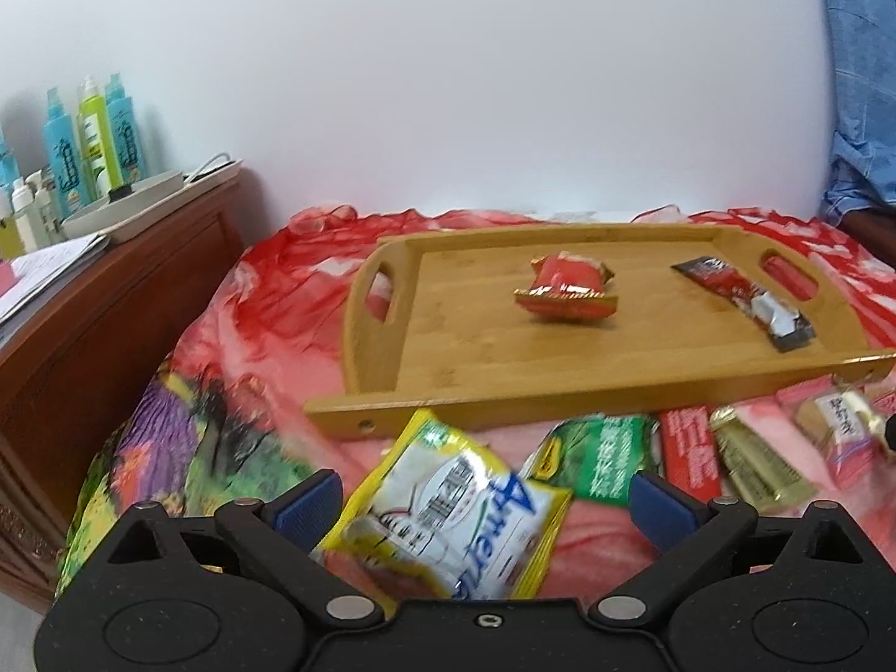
**Question:** Taking the dark coffee stick located at (x=746, y=302) as the reference, is the green pack located at (x=598, y=458) farther or closer from the camera's point of view?
**Answer:** closer

**Question:** Direction check: does moving the wooden tray located at (x=465, y=355) to the dark coffee stick located at (x=746, y=302) mean going left or right in the image?
**Answer:** right

**Question:** Would getting the red nut bag located at (x=566, y=284) to the green pack located at (x=598, y=458) involve moving it closer to the camera or farther from the camera?
**Answer:** closer

**Question:** Pick the green pack located at (x=598, y=458) as your reference: is the dark coffee stick located at (x=746, y=302) to the left or to the right in the frame?
**Answer:** right

**Question:** The red nut bag located at (x=566, y=284) is the destination. Which way should the dark coffee stick located at (x=746, y=302) be pushed: left or right?
**Answer:** left

